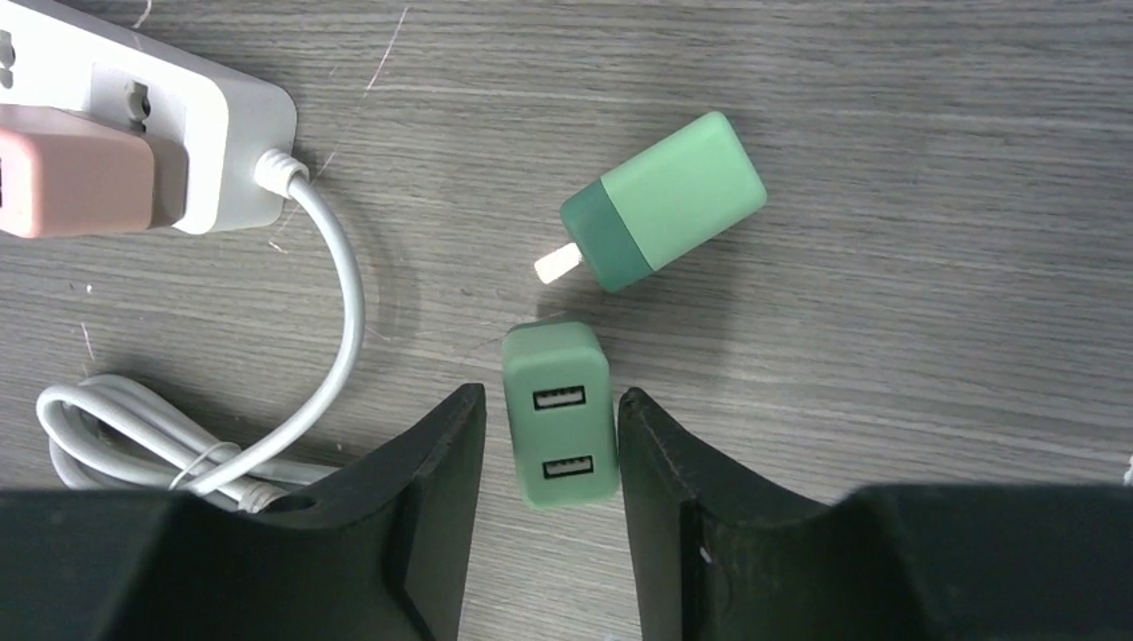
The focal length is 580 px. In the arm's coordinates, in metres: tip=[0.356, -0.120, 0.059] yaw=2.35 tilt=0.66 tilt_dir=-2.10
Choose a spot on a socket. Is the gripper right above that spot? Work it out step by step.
Socket: pixel (80, 66)
Where the gripper would land: (547, 397)
Offset right in the image ≈ -0.147 m
Offset up in the image ≈ 0.089 m
Image right, in the arm's axes = (cos(yaw), sin(yaw)) = (cos(2.35), sin(2.35)) = (-0.703, 0.711)
Image up, in the arm's axes = (-sin(yaw), cos(yaw)) = (-0.711, -0.703)
Move = offset right * image right + offset up * image up = -0.147 * (-0.703, 0.711) + 0.089 * (-0.711, -0.703) = (0.040, -0.167) m
Target = tip + move = (0.356, -0.120) + (0.040, -0.167) = (0.396, -0.287) m
Length of the move = sqrt(0.040^2 + (-0.167)^2) = 0.172 m
Lined up (within 0.02 m)? 0.172 >= 0.02, so no
